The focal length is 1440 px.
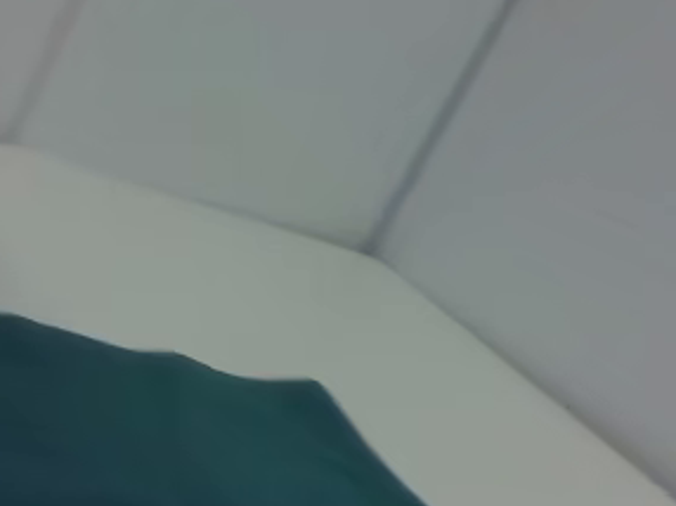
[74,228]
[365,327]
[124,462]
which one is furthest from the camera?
[365,327]

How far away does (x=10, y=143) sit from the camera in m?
1.007

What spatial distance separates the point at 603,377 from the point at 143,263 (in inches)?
15.15

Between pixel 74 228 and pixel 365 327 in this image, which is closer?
pixel 74 228

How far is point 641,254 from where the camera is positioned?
1.094m

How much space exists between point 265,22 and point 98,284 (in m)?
0.336

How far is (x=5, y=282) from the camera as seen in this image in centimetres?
74.6

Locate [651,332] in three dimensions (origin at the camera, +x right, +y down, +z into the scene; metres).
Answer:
(0.226, 0.058, 1.078)

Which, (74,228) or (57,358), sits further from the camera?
(74,228)

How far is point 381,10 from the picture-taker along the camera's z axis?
1145 millimetres

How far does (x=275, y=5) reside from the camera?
108.4 cm

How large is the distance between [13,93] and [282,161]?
251 mm

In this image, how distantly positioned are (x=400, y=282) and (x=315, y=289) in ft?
0.567

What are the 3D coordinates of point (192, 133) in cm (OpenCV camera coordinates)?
(-11.1, -9.1, 109.7)

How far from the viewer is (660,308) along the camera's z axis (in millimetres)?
1077

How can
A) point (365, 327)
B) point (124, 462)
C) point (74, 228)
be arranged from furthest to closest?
1. point (365, 327)
2. point (74, 228)
3. point (124, 462)

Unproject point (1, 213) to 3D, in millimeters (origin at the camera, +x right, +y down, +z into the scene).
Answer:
(-202, -24, 854)

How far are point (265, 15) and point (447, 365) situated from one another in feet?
0.959

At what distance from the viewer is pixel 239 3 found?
41.91 inches

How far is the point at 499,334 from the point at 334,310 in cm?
19.1

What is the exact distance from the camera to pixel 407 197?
1254 millimetres

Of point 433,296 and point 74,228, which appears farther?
point 433,296

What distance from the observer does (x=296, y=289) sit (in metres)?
1.034
